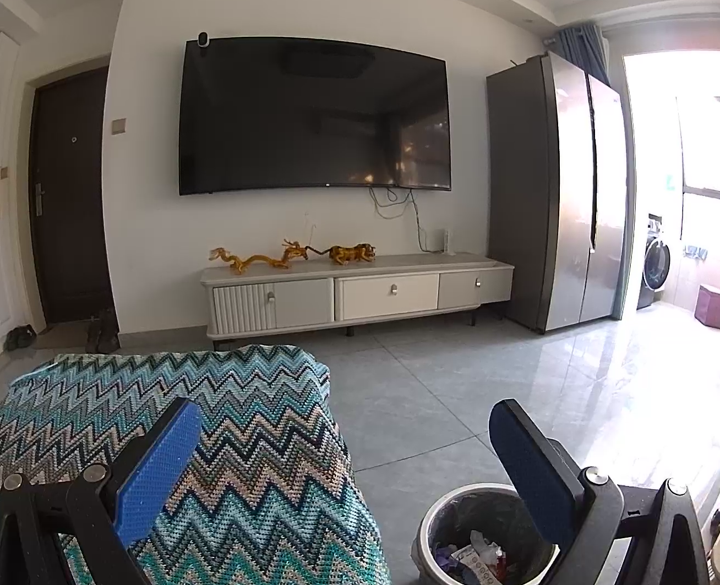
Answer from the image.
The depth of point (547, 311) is 181.0 centimetres.
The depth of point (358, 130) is 172.9 centimetres.
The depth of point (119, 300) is 155.6 centimetres.
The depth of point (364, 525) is 26.6 centimetres.
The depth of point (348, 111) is 168.3 centimetres.
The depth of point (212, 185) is 153.4 centimetres.
